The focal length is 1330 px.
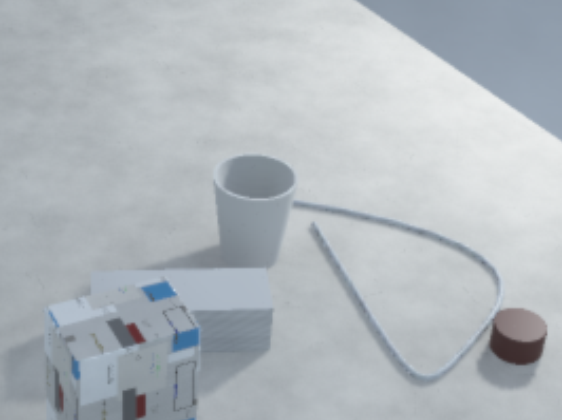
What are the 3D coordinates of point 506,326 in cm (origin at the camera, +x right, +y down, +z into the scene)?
(18.8, 9.7, 110.8)

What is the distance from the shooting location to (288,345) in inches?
43.67

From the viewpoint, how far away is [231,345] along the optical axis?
1.09 meters

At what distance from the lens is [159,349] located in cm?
87.4

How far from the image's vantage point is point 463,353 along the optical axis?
3.636ft

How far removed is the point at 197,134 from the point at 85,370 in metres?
0.55

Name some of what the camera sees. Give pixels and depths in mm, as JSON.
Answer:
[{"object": "cup", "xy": [252, 218], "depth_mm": 1144}, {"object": "box", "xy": [121, 399], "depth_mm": 883}, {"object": "cylinder", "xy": [518, 336], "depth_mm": 1097}]

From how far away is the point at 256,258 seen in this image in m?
1.18

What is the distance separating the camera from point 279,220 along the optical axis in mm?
1157

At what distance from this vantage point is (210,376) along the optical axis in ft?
3.52

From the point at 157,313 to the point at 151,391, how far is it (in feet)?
0.17

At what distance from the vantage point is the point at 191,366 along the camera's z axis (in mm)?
896

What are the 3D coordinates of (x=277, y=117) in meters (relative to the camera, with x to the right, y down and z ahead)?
(-0.003, -0.099, 1.410)

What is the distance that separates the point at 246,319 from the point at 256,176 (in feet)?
0.55
